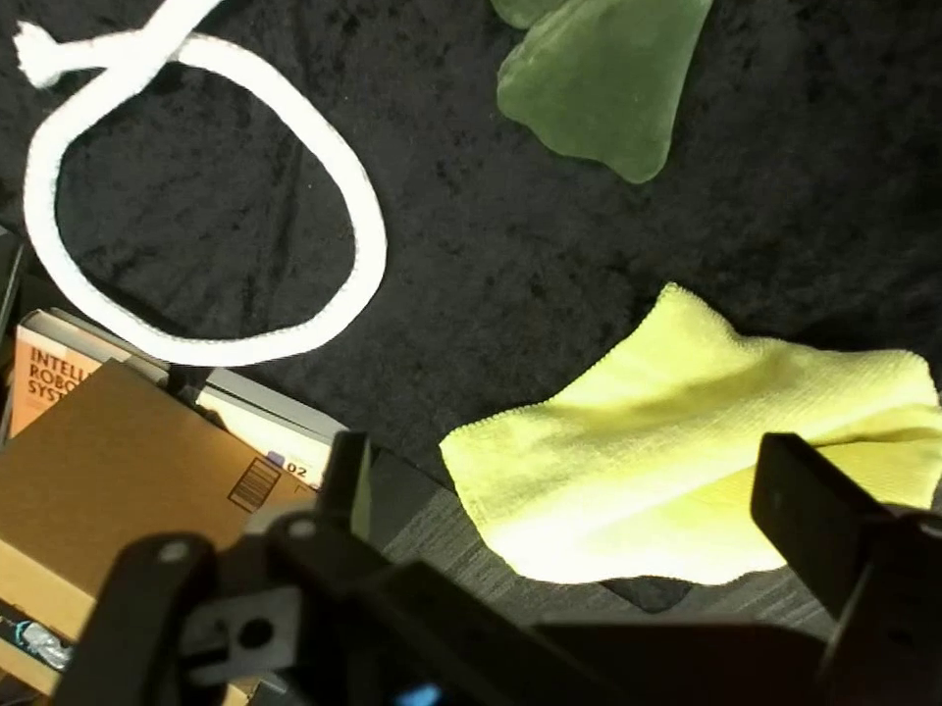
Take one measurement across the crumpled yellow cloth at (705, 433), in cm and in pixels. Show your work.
Real span ≈ 17.4 cm
Edge pixels: (475, 526), (910, 351)
Span in pixels = √((910 - 475)² + (526 - 351)²) = 469 px
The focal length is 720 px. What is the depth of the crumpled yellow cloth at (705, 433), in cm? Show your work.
Depth = focal length · real span / span in pixels = 720 · 17.4 / 469 = 26.7 cm
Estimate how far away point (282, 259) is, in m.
0.347
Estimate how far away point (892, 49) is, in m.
0.248
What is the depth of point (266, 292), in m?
0.357
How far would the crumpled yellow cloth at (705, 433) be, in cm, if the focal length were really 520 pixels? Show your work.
Depth = focal length · real span / span in pixels = 520 · 17.4 / 469 = 19.3 cm
